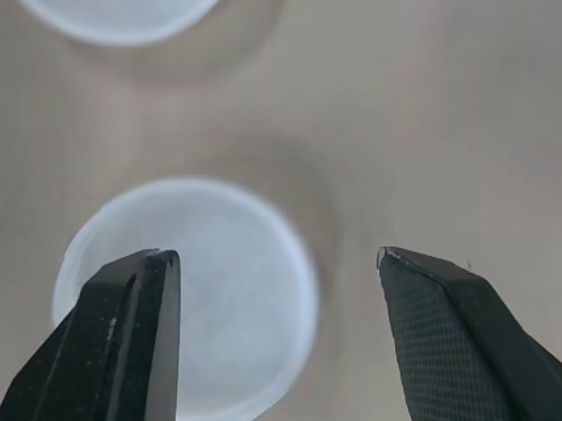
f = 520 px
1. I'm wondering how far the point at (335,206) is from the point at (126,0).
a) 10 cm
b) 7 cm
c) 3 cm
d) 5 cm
b
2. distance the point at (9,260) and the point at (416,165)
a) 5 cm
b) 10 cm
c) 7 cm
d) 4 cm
b
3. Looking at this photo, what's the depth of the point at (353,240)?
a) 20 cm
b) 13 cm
b
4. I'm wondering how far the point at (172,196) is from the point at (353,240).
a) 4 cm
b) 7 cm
a
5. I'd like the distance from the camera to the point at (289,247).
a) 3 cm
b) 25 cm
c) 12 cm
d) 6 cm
c
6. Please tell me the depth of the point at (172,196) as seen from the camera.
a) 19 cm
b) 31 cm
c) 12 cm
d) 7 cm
c
